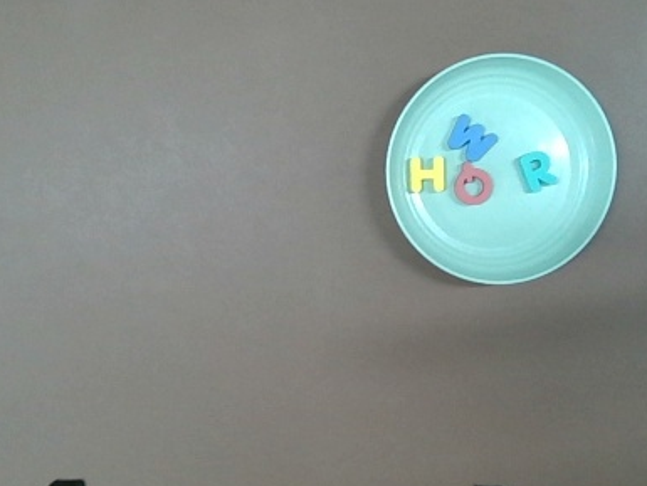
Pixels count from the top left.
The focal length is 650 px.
Query: I'd like to know the width of the plate.
[A] 9 centimetres [B] 29 centimetres [C] 20 centimetres [D] 14 centimetres
Result: C
